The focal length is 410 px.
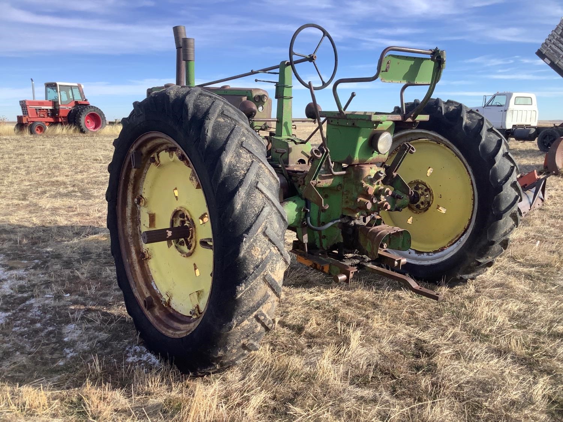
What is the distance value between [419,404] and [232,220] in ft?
4.35

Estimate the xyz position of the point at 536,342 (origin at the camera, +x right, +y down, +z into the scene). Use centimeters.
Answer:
(165, 85, 263)

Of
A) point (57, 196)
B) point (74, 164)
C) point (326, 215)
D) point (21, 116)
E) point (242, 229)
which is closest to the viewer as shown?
point (242, 229)

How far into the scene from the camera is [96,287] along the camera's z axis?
11.2ft

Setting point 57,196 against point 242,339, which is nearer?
point 242,339

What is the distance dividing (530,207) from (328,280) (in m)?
2.98

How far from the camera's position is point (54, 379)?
2219 millimetres

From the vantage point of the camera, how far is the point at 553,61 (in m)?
14.1

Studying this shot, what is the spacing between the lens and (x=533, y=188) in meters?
5.29

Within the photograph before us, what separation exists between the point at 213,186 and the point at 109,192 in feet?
3.86

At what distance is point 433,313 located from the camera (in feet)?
9.96

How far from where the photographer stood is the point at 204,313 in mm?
1947

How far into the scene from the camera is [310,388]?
2148mm

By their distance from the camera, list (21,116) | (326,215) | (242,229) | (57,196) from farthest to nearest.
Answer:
(21,116) → (57,196) → (326,215) → (242,229)

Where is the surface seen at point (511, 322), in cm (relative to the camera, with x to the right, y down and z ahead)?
(163, 79, 289)

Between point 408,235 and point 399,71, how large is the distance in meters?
1.08

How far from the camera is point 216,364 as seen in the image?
6.44ft

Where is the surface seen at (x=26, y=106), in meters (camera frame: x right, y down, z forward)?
(-12.01, -4.93, 19.12)

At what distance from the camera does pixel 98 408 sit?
196cm

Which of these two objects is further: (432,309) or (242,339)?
(432,309)

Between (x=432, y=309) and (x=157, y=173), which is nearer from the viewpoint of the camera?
(x=157, y=173)

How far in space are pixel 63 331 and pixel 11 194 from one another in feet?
17.8

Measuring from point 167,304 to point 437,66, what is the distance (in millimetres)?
2243
